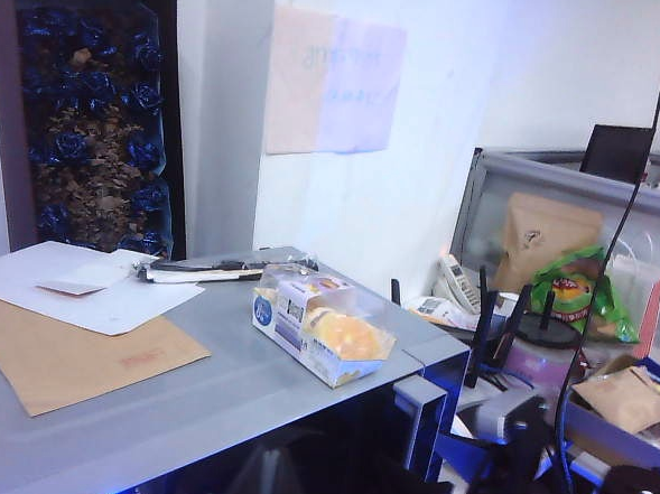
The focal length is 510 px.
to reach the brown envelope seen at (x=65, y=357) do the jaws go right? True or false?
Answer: false
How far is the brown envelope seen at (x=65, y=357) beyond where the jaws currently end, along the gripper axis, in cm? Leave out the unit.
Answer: 24.8
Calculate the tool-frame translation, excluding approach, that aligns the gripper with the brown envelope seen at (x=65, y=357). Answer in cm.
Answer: 19.5 to the left, then 19.1 down
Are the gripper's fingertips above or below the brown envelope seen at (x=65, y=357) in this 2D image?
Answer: below
